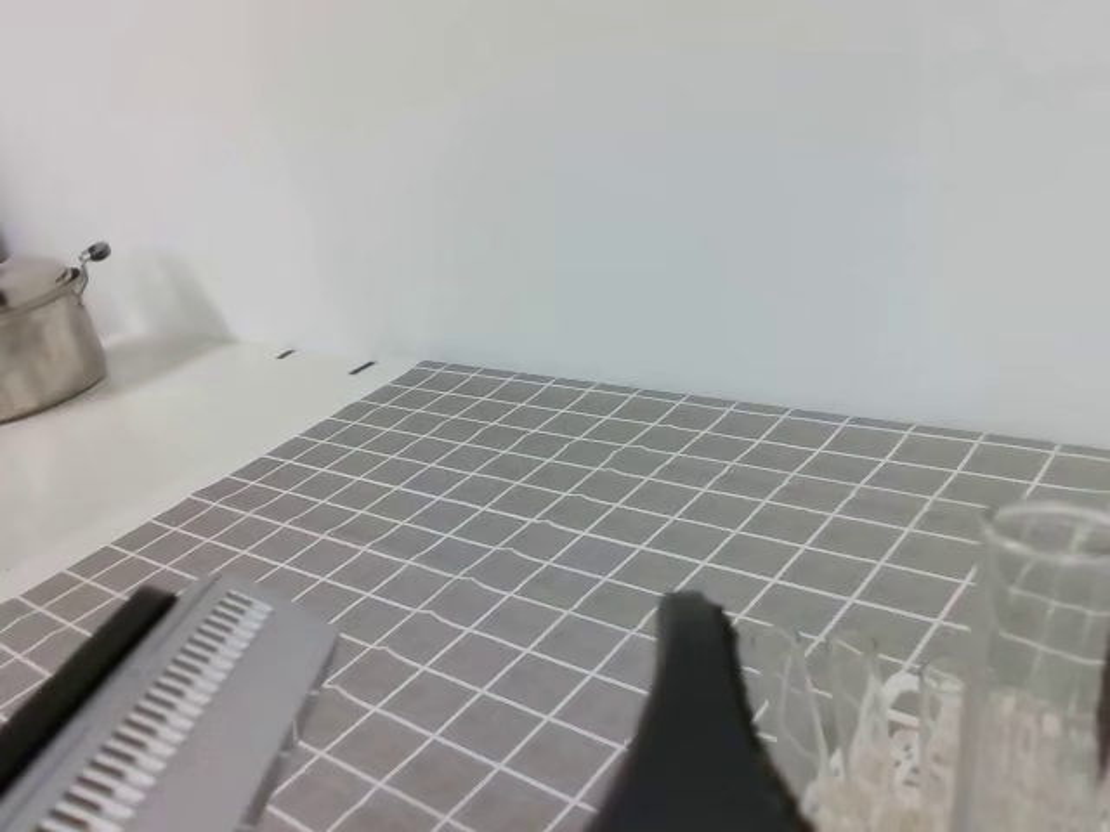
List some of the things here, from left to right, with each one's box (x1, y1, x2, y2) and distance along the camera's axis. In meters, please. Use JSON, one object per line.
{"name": "silver metal pot", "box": [0, 243, 111, 423], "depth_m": 1.132}
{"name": "clear glass", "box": [751, 627, 829, 820], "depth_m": 0.479}
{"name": "clear glass", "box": [829, 631, 893, 832], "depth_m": 0.391}

